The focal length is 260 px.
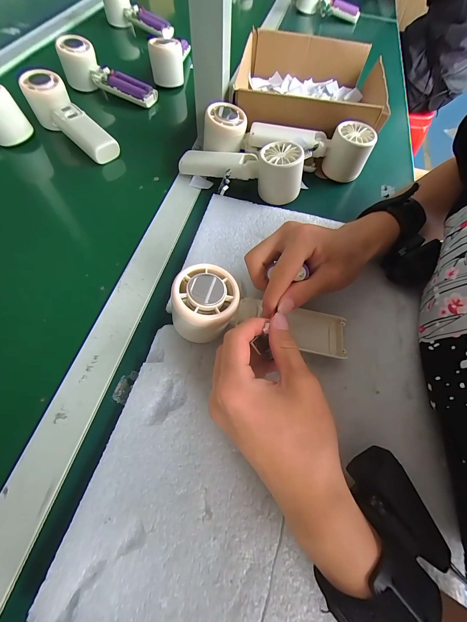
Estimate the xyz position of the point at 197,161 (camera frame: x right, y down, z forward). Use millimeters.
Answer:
(-49, -204, 352)

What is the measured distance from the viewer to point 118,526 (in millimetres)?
182

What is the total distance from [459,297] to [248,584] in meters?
0.267

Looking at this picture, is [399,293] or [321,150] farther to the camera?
[321,150]

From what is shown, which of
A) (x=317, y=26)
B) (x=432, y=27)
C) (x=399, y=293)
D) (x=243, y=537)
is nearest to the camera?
(x=243, y=537)

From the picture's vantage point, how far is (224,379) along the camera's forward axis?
0.162m

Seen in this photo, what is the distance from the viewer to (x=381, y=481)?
0.167 metres

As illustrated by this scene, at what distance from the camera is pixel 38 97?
370 millimetres

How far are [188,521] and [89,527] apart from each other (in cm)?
6.8

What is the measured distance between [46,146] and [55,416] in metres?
0.433

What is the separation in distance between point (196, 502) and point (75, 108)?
0.514 metres

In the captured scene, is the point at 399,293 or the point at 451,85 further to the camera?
the point at 451,85

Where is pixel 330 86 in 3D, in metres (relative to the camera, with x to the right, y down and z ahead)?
(0.171, -0.395, 0.456)

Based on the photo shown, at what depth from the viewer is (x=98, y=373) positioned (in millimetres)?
242

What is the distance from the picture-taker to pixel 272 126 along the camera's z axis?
1.187 feet

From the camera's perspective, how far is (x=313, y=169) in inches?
14.84

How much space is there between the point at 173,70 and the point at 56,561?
2.142 feet

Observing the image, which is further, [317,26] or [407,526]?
[317,26]

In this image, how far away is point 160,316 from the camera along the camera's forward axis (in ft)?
0.881

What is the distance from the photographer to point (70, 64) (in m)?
0.427

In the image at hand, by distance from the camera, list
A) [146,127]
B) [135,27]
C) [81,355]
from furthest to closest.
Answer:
[135,27] > [146,127] > [81,355]

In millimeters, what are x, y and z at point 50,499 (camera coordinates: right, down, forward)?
(-137, 141, 194)

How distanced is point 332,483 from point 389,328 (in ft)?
0.578
